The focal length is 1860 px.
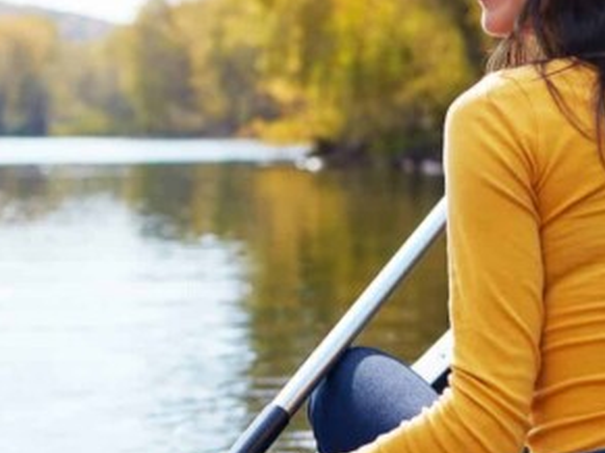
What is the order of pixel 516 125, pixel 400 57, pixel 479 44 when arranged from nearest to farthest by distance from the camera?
1. pixel 516 125
2. pixel 479 44
3. pixel 400 57

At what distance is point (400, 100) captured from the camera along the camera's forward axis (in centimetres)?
3491

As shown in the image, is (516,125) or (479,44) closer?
(516,125)

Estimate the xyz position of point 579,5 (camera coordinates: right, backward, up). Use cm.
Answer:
(32, -219, 26)

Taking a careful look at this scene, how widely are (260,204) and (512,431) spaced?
19742 millimetres

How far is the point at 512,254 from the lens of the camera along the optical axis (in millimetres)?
2060

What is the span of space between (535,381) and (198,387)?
5.74m

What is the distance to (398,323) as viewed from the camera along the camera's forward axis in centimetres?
992

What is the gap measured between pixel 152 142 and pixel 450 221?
74.2 meters

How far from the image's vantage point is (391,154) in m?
37.1

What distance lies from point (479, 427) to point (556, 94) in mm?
386

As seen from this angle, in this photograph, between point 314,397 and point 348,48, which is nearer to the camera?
point 314,397

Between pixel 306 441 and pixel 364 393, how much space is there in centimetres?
391

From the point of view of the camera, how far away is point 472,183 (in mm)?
2062

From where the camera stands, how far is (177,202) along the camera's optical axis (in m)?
23.0

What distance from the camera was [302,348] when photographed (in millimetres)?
8771

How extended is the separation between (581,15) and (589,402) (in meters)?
0.45

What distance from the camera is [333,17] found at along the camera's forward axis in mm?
29864

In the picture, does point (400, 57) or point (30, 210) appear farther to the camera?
point (400, 57)

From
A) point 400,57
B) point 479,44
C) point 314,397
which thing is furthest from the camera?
point 400,57

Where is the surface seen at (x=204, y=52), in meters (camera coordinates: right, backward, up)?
(-3.48, -66.31, 6.18)

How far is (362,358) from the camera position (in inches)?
117

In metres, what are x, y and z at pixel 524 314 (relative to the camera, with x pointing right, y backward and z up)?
(0.25, -2.08, -0.10)
